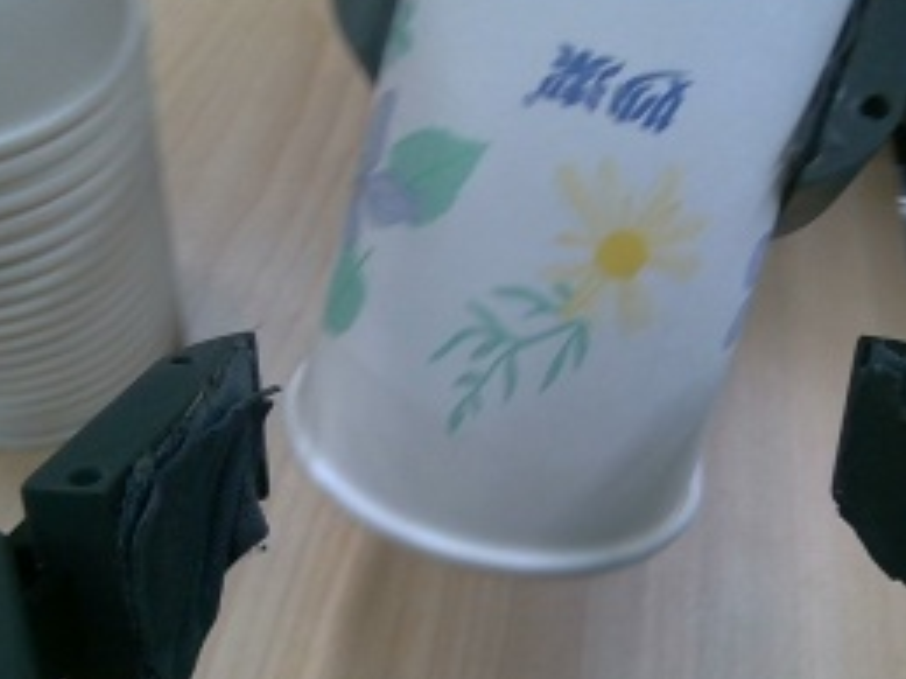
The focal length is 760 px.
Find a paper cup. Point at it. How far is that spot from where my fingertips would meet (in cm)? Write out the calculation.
Where the fingertips would meet: at (544, 411), depth ≈ 11.2 cm
Paper cup: at (603, 71), depth ≈ 8.4 cm
Forward = object depth − fingertip depth = 8.4 − 11.2 = -2.8 cm
Right of the fingertips ≈ 0.4 cm
Down from the fingertips ≈ -4.0 cm
Distance = √(forward² + right² + down²) = √((-2.8)² + 0.4² + (-4.0)²) = 4.9 cm
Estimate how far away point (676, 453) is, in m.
0.106
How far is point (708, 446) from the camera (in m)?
0.228
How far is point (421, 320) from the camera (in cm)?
9.6
